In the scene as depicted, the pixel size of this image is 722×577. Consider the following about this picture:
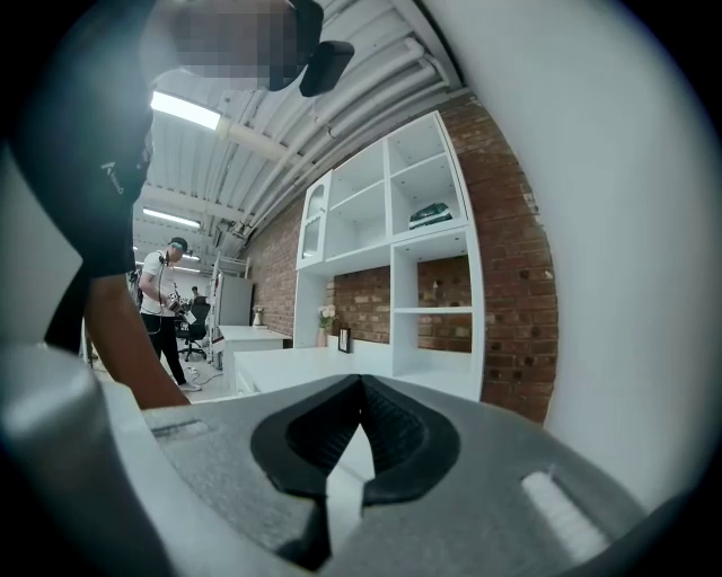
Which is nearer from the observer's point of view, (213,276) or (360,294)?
(360,294)

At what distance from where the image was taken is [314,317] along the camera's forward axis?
3.855 ft

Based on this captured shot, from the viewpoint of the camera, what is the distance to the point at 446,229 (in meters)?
0.510

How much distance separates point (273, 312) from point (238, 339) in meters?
0.849

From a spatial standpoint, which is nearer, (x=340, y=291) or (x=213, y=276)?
(x=340, y=291)

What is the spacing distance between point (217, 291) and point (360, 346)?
9.251 feet

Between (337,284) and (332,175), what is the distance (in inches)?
31.31

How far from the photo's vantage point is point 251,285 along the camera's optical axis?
108.61 inches

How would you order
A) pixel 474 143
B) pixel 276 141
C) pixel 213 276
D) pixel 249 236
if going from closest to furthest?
1. pixel 474 143
2. pixel 276 141
3. pixel 213 276
4. pixel 249 236

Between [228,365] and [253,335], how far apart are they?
0.421 m

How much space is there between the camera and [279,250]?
228.1 cm

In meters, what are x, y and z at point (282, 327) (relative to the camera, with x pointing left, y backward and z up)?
(0.924, -1.867, -0.478)

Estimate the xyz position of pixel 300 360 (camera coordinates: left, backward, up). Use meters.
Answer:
(0.312, -0.807, -0.377)

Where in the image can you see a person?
(168, 304)

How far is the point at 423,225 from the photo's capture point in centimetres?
58.2

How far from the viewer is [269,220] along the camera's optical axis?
9.491 ft

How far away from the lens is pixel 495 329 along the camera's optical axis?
2.006 ft

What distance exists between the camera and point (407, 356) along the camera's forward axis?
0.661 meters
